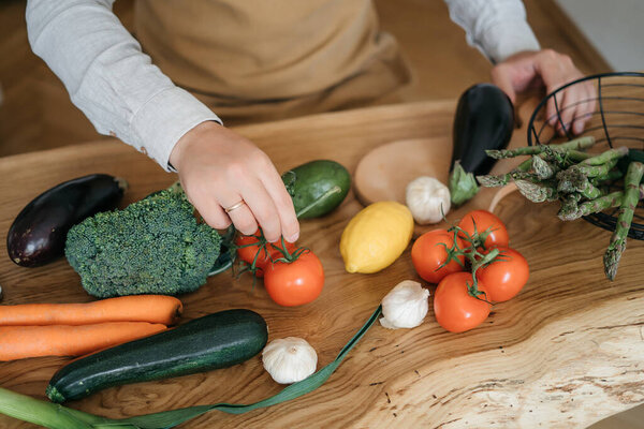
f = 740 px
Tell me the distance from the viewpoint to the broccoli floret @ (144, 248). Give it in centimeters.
69 centimeters
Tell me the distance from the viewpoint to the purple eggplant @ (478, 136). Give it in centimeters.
82 centimeters
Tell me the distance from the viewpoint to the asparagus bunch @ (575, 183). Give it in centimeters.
72 centimeters
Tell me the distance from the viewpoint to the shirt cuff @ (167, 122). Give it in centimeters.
72 centimeters
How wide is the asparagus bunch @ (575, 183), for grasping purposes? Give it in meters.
0.09 meters
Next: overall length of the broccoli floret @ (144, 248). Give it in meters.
0.15 meters
